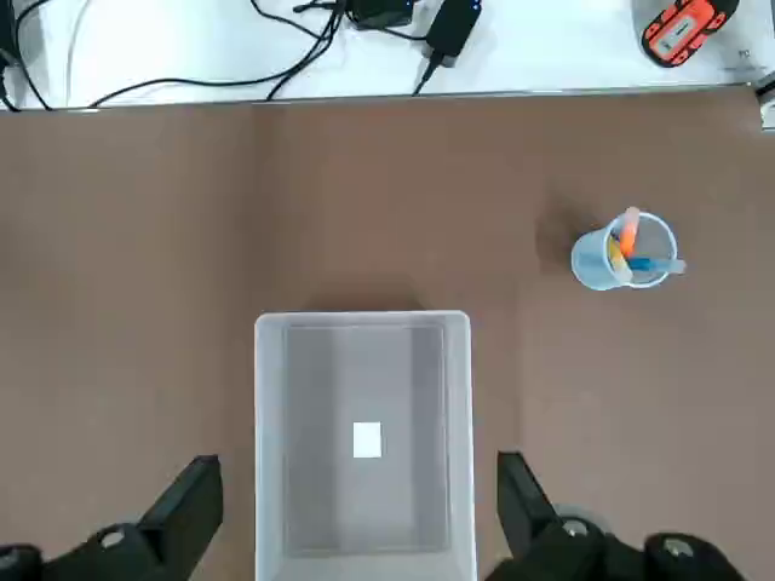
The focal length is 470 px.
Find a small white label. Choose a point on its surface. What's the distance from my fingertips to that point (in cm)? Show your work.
Where the fingertips would meet: at (363, 456), depth: about 15.6 cm
Small white label: at (367, 432), depth: about 60.7 cm
Forward = object depth - fingertip depth = 60.7 - 15.6 = 45.1 cm
Right of the fingertips: about -1.9 cm
Down from the fingertips: about 12.7 cm
Total distance = sqrt(forward^2 + right^2 + down^2) = sqrt(45.1^2 + (-1.9)^2 + 12.7^2) = 46.9 cm
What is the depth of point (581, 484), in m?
0.611
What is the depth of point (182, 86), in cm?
63.9
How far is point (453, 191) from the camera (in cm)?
63.8
